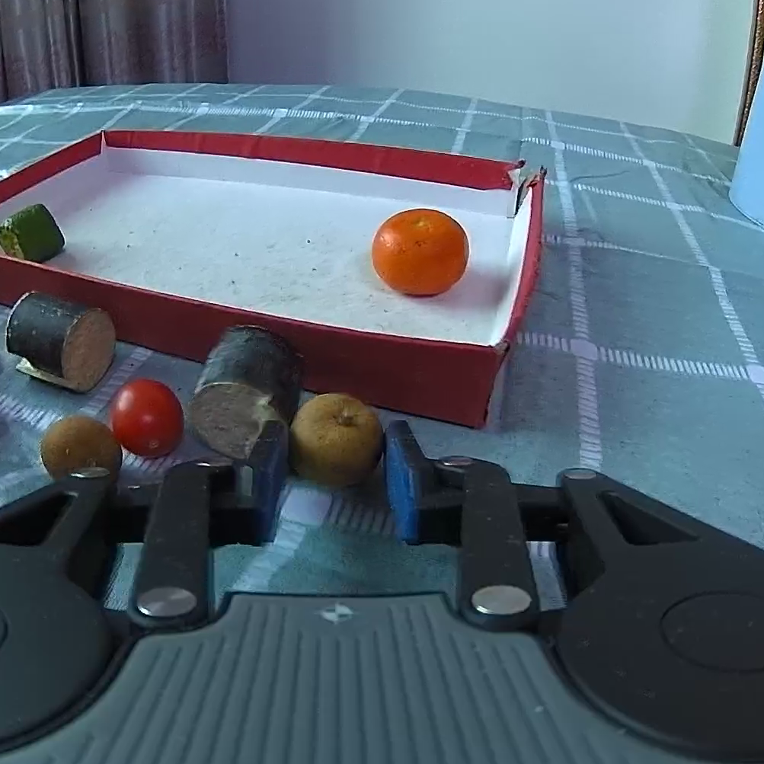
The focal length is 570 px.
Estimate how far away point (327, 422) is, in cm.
14.0
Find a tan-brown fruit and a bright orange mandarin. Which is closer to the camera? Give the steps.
Tan-brown fruit: at (337, 439), depth ≈ 13.7 cm
Bright orange mandarin: at (419, 251), depth ≈ 24.8 cm
Compare the depths: 13.7 < 24.8
Answer: tan-brown fruit
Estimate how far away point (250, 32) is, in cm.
132.5
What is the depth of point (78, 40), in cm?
103.6
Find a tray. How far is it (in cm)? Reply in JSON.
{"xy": [219, 315], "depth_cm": 20.0}
